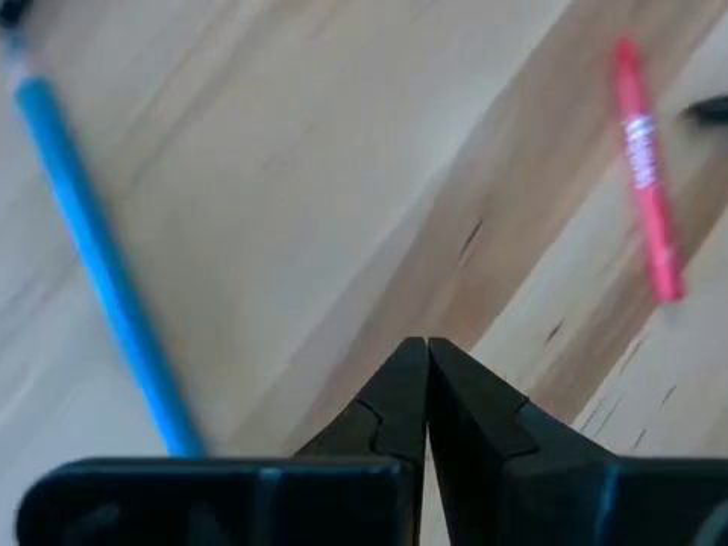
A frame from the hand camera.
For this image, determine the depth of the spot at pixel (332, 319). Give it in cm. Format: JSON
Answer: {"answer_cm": 14.8}
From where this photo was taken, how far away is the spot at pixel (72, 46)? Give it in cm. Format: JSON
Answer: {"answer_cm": 13.6}
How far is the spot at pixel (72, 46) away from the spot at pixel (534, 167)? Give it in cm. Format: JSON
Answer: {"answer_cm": 13.7}
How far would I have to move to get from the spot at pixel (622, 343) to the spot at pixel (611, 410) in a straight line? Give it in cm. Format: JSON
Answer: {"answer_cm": 2.3}
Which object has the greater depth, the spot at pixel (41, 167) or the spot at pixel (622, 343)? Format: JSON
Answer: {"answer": "spot at pixel (622, 343)"}
